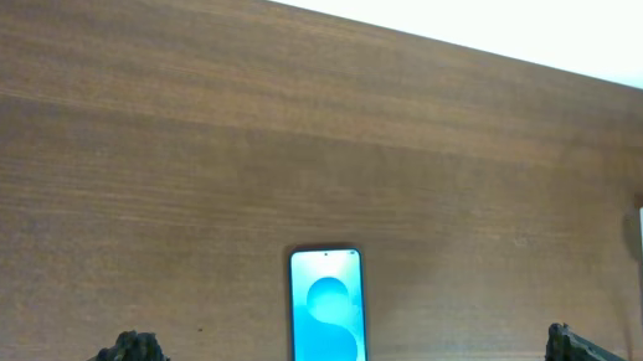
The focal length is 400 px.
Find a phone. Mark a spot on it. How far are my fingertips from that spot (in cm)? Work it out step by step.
Where the fingertips would meet: pixel (353, 354), depth ≈ 9.5 cm
Phone: pixel (327, 297), depth ≈ 40.8 cm
Forward = object depth − fingertip depth = 40.8 − 9.5 = 31.3 cm
Right of the fingertips ≈ -2.9 cm
Down from the fingertips ≈ 5.2 cm
Distance = √(forward² + right² + down²) = √(31.3² + (-2.9)² + 5.2²) = 31.9 cm
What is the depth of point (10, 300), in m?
0.327
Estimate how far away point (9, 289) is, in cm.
32.7
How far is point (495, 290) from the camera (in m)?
0.488
